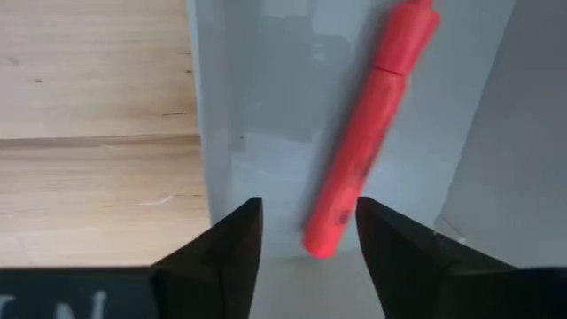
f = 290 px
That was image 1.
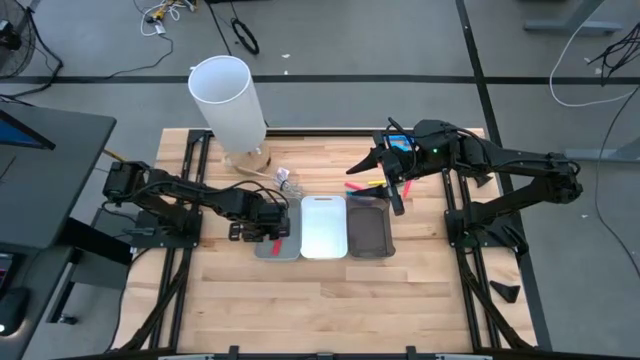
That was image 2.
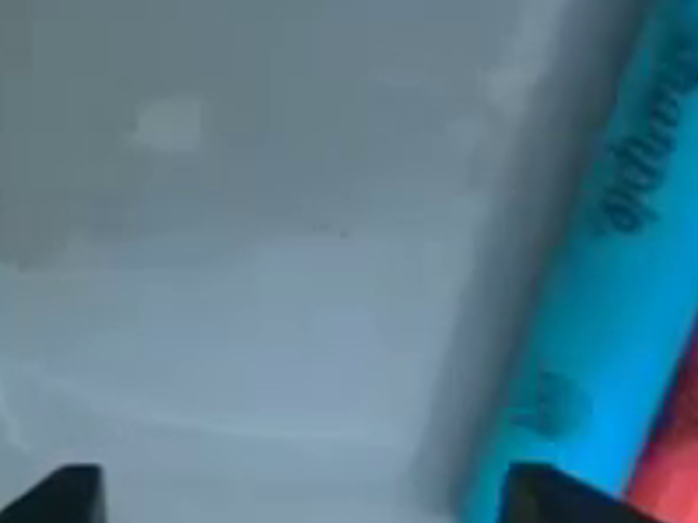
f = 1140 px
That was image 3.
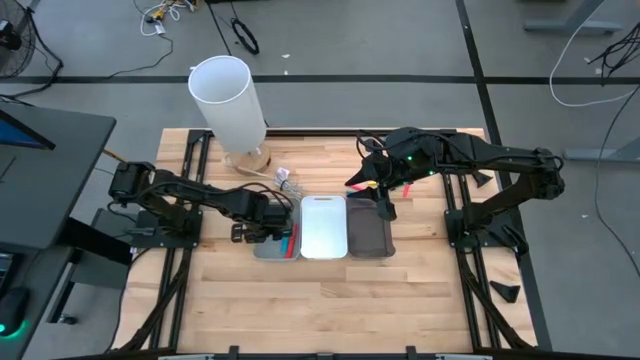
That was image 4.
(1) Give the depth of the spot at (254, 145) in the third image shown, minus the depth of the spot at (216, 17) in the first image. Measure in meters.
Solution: 0.027
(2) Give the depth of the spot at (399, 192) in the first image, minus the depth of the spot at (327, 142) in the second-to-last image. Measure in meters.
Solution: 0.022
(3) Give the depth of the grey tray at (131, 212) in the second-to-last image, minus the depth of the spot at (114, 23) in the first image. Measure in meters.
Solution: 0.030
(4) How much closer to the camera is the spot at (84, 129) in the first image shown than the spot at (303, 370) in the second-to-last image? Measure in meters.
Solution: 0.031
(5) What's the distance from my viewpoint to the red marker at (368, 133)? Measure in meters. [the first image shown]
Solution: 0.123
